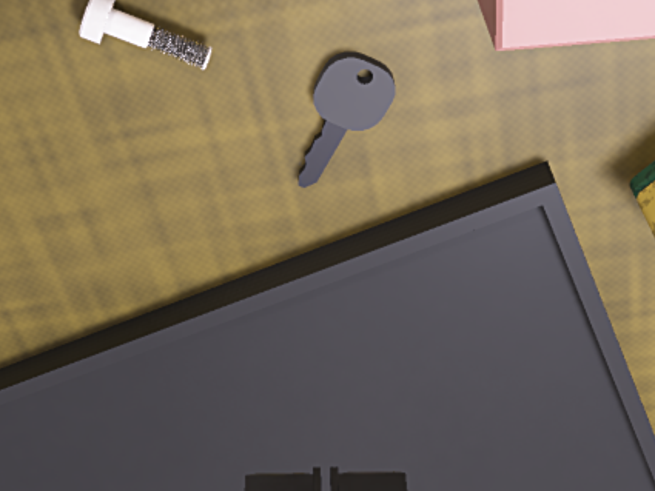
The photo places the bolt near (x=136, y=31) at a depth of 22 cm.
The vector from the key near (x=345, y=106) to the bolt near (x=136, y=31) has a length of 5 cm.
The segment joining pixel (x=57, y=287) and the tray near (x=267, y=380) has a length of 7 cm.
Relative to the camera, pixel (x=153, y=62) sits at a depth of 24 cm.
The range from the camera to the tray near (x=267, y=380) is 30 cm.
